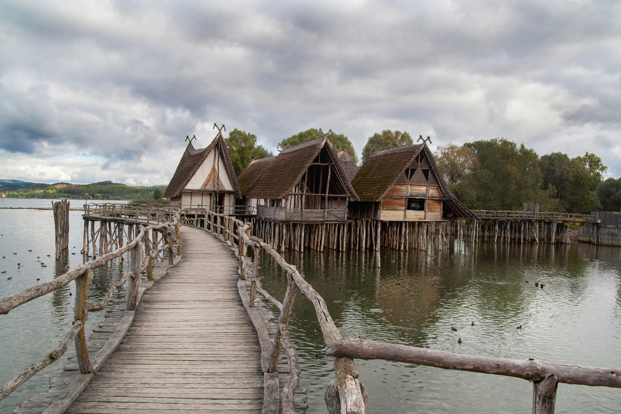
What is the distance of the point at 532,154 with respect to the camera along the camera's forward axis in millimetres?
43219

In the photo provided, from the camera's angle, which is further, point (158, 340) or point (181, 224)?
point (181, 224)

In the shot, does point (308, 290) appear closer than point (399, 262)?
Yes

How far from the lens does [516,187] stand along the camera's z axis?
40531 mm

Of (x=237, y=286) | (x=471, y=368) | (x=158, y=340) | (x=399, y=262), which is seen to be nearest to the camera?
(x=471, y=368)

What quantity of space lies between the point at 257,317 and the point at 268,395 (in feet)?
6.78

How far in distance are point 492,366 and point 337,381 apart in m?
1.08

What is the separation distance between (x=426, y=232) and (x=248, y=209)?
12.4m

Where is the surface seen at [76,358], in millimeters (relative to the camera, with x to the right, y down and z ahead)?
(-2268, 1468, 3961)

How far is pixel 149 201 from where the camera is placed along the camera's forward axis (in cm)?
5706

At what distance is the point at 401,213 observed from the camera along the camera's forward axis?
26219 millimetres

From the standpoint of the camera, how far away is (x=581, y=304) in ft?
47.1

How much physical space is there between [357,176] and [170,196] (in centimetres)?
1317

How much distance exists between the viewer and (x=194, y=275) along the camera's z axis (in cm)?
841

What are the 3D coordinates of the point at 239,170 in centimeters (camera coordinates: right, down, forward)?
(-778, -396, 4462)

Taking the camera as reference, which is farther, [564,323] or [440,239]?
[440,239]

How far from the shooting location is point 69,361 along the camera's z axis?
4.28 meters

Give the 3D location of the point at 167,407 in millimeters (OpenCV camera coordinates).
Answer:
(-1209, 1694, 3445)

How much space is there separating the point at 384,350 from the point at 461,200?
142 ft

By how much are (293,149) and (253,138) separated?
21925mm

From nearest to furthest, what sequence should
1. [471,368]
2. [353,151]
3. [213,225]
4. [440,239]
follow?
[471,368] → [213,225] → [440,239] → [353,151]

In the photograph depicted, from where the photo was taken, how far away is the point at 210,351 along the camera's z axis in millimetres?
4609

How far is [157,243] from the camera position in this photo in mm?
16359
